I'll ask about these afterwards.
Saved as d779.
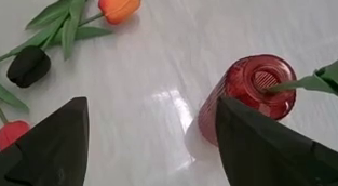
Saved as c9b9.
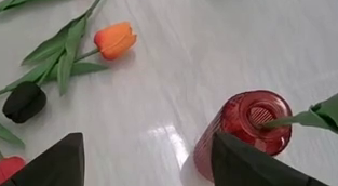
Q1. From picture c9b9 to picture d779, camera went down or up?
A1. Down

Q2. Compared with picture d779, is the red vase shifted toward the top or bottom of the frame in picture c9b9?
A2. Bottom

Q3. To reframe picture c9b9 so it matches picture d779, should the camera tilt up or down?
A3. Down

